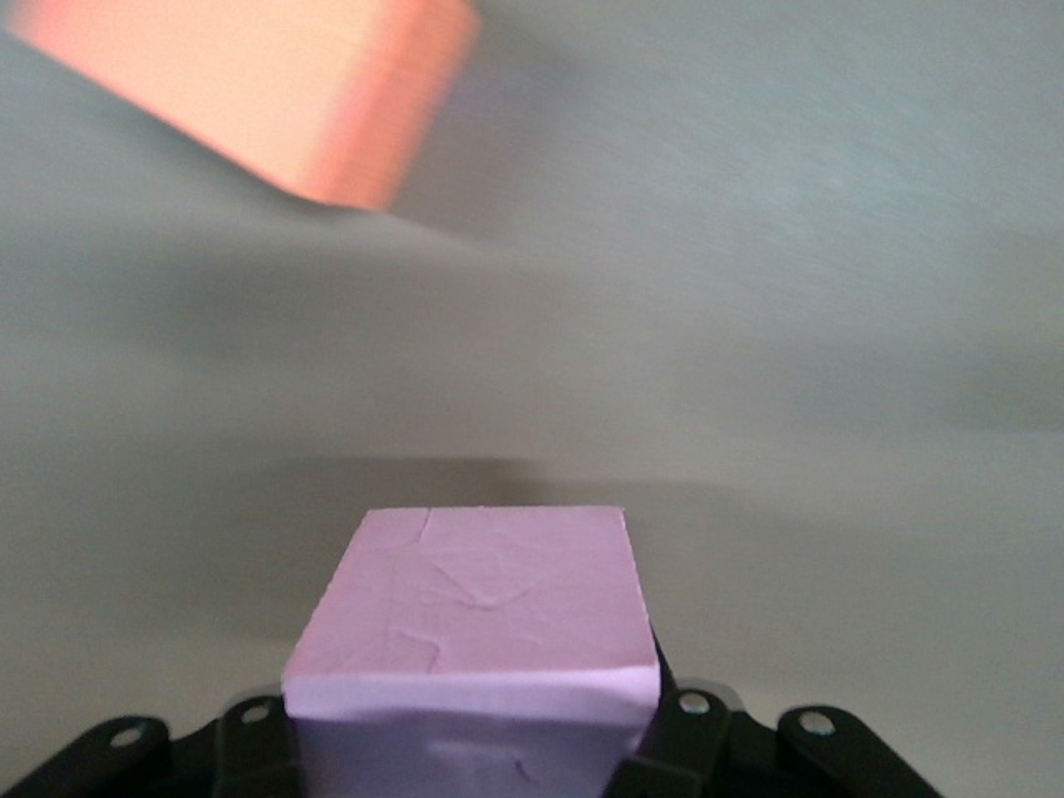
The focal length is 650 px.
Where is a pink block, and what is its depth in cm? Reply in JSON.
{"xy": [474, 657], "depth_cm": 11.0}
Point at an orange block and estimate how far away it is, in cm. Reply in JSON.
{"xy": [320, 92], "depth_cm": 13.0}
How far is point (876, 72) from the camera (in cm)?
18.1
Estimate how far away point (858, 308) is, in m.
0.198
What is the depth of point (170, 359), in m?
0.202
